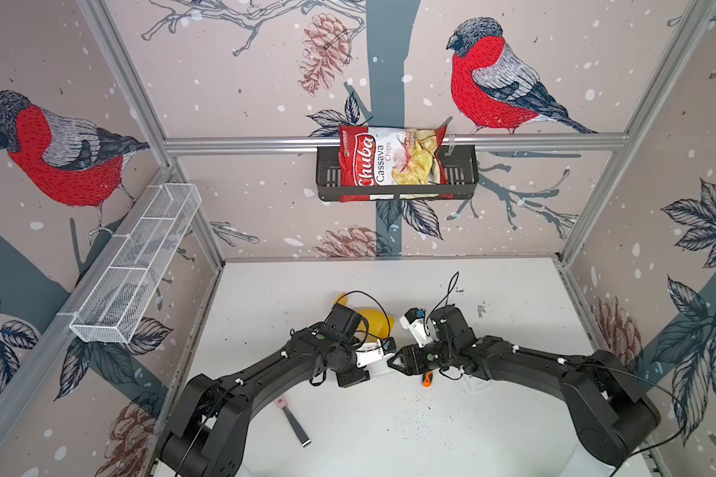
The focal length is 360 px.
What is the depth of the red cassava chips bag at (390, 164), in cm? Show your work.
Endpoints: (339, 164), (440, 164)
Physical size ≈ 24.8 cm
Size in the image = 440 - 339 = 101 px
Distance = focal length × physical size / size in the image = 360 × 24.8 / 101 = 88.4 cm
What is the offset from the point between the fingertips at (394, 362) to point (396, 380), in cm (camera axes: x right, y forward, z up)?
0.8, 5.3, -5.8
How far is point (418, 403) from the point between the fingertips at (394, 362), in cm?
12.3
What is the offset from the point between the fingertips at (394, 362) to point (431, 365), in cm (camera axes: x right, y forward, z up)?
7.5, -9.8, 1.3
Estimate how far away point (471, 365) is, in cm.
68.5
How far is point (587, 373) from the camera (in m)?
0.523
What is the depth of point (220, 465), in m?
0.444
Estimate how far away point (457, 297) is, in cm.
113.4
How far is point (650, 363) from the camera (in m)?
0.901
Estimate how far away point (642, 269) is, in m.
0.919
